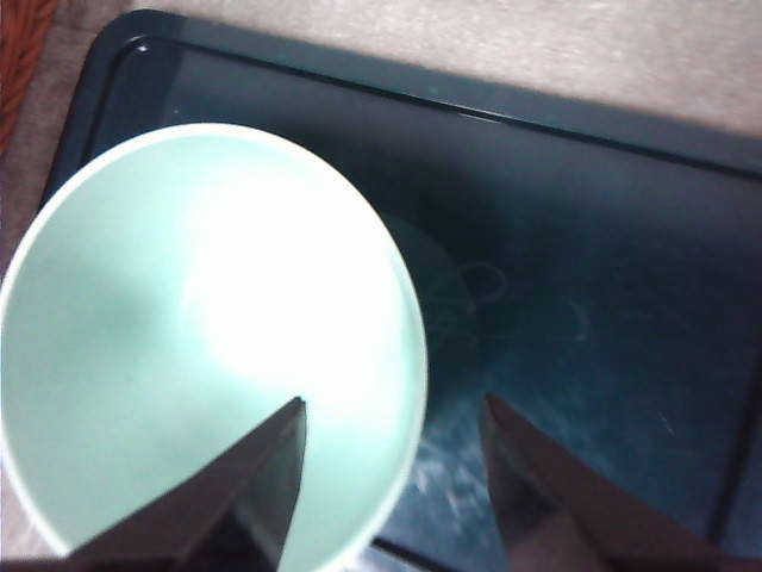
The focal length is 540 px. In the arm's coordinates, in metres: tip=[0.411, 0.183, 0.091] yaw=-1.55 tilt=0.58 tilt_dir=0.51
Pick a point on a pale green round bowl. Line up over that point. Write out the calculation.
Pale green round bowl: pixel (207, 279)
Going straight down, the gripper lands at: (405, 410)
Offset right in the picture ≈ -0.081 m
Offset up in the picture ≈ 0.040 m
Picture right, in the arm's axes = (cos(yaw), sin(yaw)) = (cos(-1.55), sin(-1.55)) = (0.021, -1.000)
Picture up, in the arm's axes = (-sin(yaw), cos(yaw)) = (1.000, 0.021)
Move = offset right × picture right + offset up × picture up = -0.081 × (0.021, -1.000) + 0.040 × (1.000, 0.021) = (0.038, 0.082) m
Target = tip + move = (0.411, 0.183) + (0.038, 0.082) = (0.449, 0.265) m
Distance to move = √(0.038² + 0.082²) = 0.090 m
Lined up to begin with (within 0.02 m)? 0.090 ≥ 0.02, so no
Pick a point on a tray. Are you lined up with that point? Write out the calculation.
Tray: pixel (578, 238)
Going straight down, the gripper lands at: (405, 410)
Offset right in the picture ≈ 0.043 m
Offset up in the picture ≈ 0.050 m
Picture right, in the arm's axes = (cos(yaw), sin(yaw)) = (cos(-1.55), sin(-1.55)) = (0.021, -1.000)
Picture up, in the arm's axes = (-sin(yaw), cos(yaw)) = (1.000, 0.021)
Move = offset right × picture right + offset up × picture up = 0.043 × (0.021, -1.000) + 0.050 × (1.000, 0.021) = (0.051, -0.042) m
Target = tip + move = (0.411, 0.183) + (0.051, -0.042) = (0.462, 0.141) m
Distance to move = √(0.051² + (-0.042)²) = 0.066 m
Lined up (within 0.02 m)? 0.066 ≥ 0.02, so no
